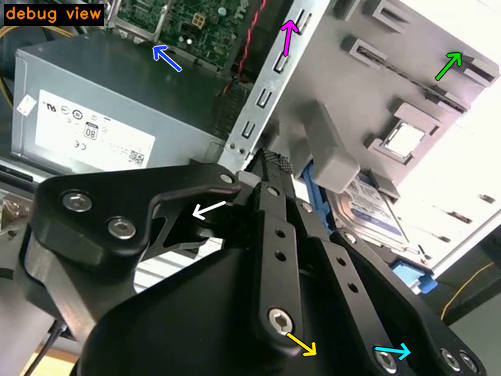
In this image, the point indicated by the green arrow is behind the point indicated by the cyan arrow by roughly two hundred twenty-eight millimetres.
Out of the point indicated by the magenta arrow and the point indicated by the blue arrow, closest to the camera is the point indicated by the magenta arrow.
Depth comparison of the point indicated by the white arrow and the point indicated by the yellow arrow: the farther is the point indicated by the white arrow.
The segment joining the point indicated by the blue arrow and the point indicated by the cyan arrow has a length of three hundred thirteen millimetres.
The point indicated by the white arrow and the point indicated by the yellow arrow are fifty-eight millimetres apart.
